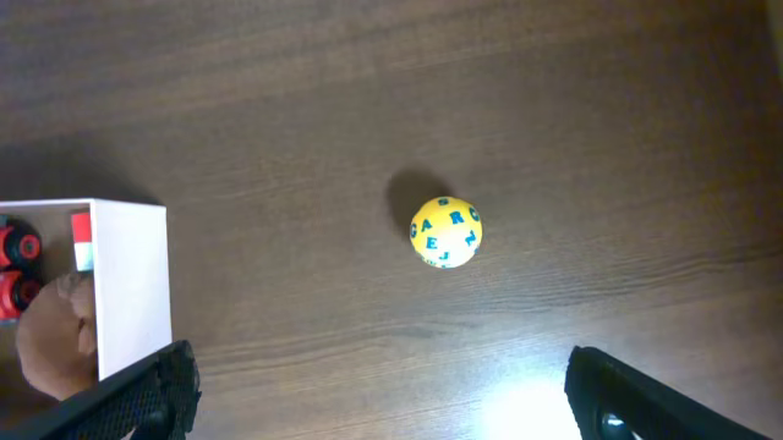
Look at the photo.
Are your fingers closer to the box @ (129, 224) or the ball?

The ball

Determine whether the brown plush is positioned to the right of the gripper in the frame. Yes or no?

No

How far past the fingertips, in the pointing direction, is the brown plush?

Approx. 18.1 centimeters

